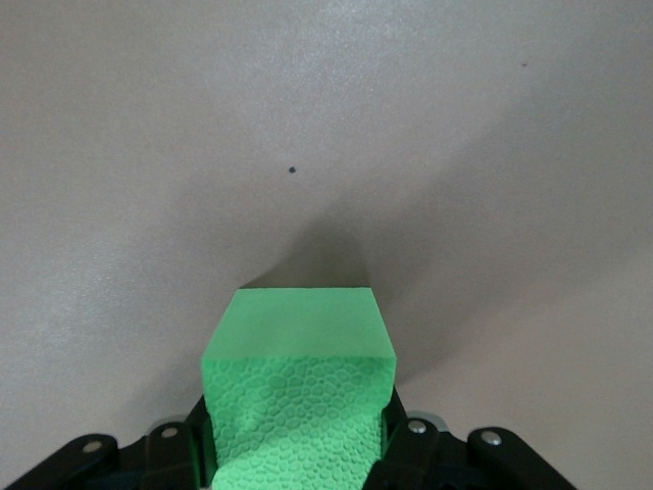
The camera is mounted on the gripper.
the spot at (43, 346) observed depth = 181 millimetres.
the green block near (298, 393) to the spot at (430, 405) straight line = 97 millimetres.
camera depth of the green block near (298, 393) = 123 millimetres.
sensor-to-spot at (74, 131) distance = 159 millimetres.
